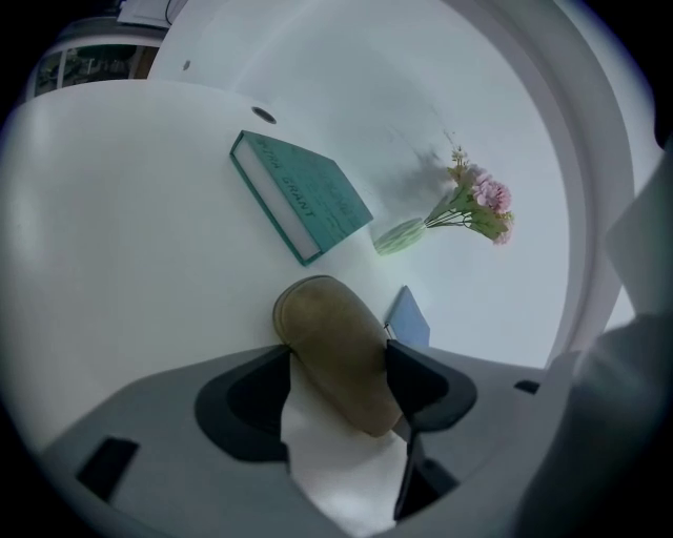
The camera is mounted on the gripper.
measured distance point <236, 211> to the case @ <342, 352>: 14.9 cm
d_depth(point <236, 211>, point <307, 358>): 4.1 cm
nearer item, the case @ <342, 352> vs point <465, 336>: the case @ <342, 352>
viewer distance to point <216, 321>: 8.7 cm
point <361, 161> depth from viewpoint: 33.0 cm
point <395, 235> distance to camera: 33.1 cm
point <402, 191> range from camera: 33.9 cm
